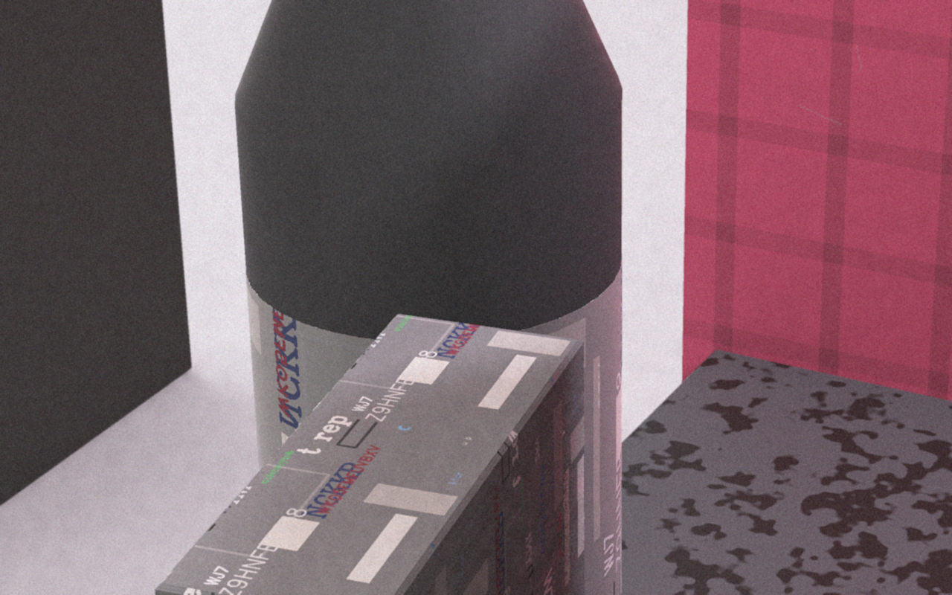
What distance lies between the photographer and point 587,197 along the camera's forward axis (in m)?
0.475

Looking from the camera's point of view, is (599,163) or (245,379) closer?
(599,163)

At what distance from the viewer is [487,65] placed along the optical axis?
457 millimetres

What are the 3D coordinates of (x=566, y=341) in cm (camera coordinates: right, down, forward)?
(1.5, 0.8, 42.6)

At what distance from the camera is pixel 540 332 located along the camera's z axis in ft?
1.567

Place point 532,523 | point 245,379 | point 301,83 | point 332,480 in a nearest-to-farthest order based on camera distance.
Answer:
point 332,480
point 532,523
point 301,83
point 245,379

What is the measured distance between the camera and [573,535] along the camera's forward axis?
1.434ft

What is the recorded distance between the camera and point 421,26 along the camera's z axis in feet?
1.492

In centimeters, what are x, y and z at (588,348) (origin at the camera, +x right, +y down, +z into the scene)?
(2.2, 1.0, 48.9)

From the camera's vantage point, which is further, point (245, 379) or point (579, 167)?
point (245, 379)

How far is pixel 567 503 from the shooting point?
43.0 centimetres

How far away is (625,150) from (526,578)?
2.698m

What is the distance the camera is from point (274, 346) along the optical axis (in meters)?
0.490

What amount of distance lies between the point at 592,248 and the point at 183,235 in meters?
2.442

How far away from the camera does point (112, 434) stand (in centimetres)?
246.6

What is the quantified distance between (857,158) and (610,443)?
26.1 centimetres

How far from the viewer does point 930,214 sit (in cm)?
74.0

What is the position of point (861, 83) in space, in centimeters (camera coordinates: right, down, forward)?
(11.3, -6.3, 73.4)

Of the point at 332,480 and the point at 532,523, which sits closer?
the point at 332,480

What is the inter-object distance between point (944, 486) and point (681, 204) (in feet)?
7.343

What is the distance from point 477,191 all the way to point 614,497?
8.8cm

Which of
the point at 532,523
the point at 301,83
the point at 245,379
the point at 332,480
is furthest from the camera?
the point at 245,379

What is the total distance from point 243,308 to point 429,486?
2.348m
